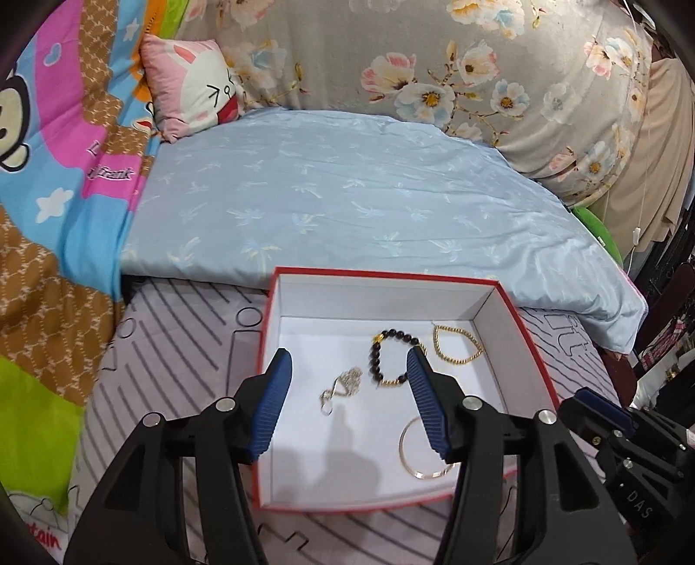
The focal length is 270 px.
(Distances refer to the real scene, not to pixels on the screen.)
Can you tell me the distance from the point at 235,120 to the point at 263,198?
0.62 m

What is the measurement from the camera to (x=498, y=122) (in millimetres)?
801

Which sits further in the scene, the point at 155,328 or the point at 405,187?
the point at 405,187

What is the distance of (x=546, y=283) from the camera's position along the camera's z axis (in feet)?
1.11

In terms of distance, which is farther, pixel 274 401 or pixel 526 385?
pixel 526 385

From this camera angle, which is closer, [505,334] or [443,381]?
[443,381]

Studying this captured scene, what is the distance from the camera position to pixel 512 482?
0.511 feet

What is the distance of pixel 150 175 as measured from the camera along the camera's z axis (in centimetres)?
37.1

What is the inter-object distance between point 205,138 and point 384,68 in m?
0.63

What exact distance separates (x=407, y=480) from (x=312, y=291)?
0.18 m

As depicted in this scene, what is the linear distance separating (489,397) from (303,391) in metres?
0.18

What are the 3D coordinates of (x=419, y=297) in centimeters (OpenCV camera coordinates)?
(7.2, 1.6, 26.0)

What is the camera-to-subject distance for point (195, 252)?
25.4 centimetres

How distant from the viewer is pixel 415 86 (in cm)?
74.1

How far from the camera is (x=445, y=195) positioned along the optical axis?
47.6 centimetres

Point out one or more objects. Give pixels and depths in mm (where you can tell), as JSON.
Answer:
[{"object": "red-rimmed box", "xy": [387, 275], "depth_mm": 239}, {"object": "silver pendant chain", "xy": [341, 387]}]

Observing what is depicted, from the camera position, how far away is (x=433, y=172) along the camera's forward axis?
0.58 meters

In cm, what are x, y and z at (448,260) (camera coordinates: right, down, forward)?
(12.8, -2.8, 32.1)
